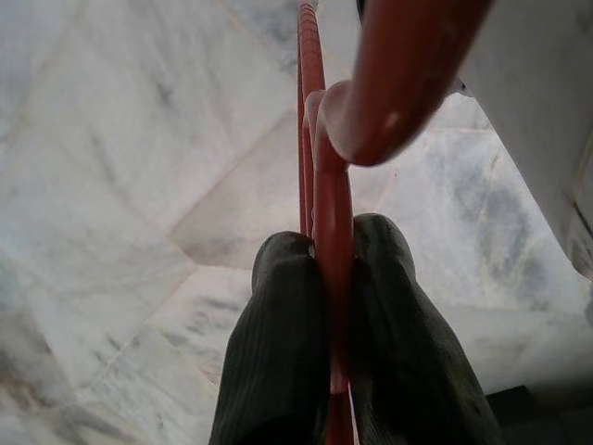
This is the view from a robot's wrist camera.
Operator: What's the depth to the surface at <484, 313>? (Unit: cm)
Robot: 74.6 cm
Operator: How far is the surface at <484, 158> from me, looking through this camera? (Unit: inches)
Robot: 23.2 in
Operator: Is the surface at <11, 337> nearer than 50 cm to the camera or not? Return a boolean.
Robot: False
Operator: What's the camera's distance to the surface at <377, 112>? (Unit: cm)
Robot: 6.5 cm
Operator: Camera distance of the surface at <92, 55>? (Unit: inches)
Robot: 23.5 in
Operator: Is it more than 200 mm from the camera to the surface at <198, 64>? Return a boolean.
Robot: True
